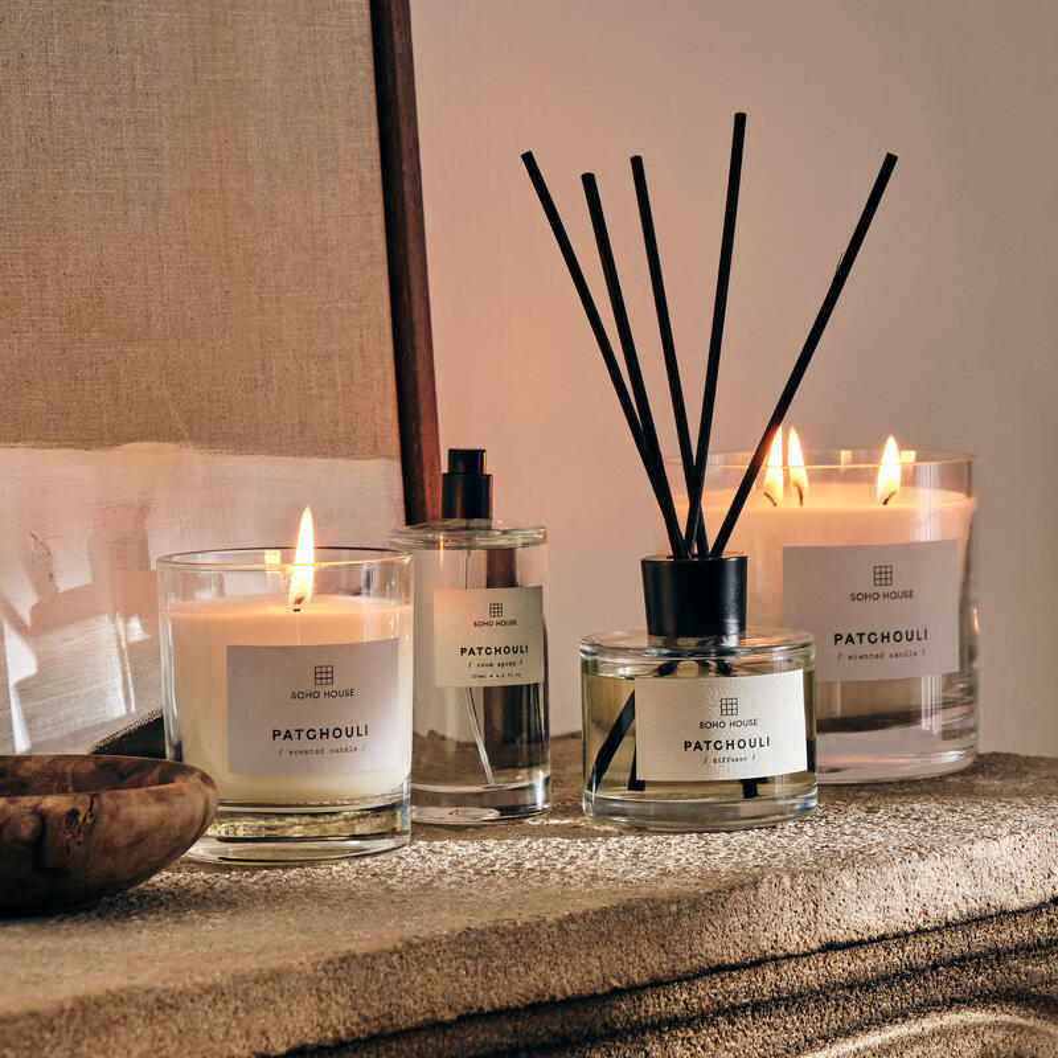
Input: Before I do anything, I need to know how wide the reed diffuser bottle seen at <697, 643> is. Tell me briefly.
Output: It's about 8.4 centimeters across.
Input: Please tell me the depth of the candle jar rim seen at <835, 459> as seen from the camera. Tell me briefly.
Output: Somewhere near 98.2 centimeters.
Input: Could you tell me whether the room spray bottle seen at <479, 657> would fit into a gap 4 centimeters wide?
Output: no
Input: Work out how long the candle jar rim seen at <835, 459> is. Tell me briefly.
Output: Looks like 13.4 centimeters.
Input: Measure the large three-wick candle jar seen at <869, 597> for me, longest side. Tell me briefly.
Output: I'd guess 14.9 centimeters.
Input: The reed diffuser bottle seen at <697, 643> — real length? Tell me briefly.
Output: I'd put the reed diffuser bottle seen at <697, 643> at 27.0 centimeters.
